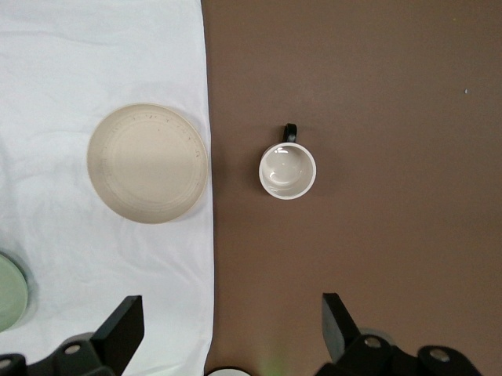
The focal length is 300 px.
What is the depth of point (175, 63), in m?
0.545
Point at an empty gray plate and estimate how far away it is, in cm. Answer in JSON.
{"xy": [147, 164], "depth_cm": 58.1}
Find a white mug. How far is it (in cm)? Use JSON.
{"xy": [288, 171], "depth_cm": 59.1}
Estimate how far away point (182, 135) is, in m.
0.568
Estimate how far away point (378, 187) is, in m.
0.601
